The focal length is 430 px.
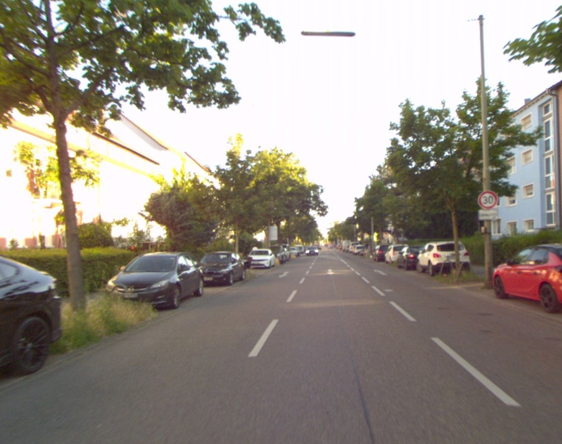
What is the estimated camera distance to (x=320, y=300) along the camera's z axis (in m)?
12.7

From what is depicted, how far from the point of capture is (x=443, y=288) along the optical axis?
49.6 ft

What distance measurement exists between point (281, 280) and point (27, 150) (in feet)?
51.3

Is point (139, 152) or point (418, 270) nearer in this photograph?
point (418, 270)

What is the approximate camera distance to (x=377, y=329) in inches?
317

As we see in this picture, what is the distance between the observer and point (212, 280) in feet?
58.3

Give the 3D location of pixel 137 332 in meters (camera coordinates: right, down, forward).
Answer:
(-2.92, 2.31, 9.20)

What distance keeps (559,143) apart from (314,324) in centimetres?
2849

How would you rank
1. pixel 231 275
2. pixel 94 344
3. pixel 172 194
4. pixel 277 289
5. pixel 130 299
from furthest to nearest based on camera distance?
pixel 172 194, pixel 231 275, pixel 277 289, pixel 130 299, pixel 94 344

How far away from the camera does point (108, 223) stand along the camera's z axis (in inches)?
1298

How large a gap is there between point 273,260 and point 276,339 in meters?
25.1

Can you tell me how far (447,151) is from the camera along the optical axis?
17104 millimetres

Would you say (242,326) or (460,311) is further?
(460,311)

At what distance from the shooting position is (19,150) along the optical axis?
2491cm

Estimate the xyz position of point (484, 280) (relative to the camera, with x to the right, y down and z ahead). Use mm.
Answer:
(8197, 2350, 16548)

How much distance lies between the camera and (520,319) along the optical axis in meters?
8.73

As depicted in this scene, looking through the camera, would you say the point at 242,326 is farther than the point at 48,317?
Yes

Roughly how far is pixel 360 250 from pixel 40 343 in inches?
2375

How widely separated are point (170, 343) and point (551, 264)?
25.8 ft

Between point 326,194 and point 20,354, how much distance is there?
47266 millimetres

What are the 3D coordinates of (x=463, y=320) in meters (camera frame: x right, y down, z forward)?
(3.91, 2.09, 8.78)

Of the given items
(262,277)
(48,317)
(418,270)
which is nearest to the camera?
(48,317)

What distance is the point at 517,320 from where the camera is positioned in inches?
346
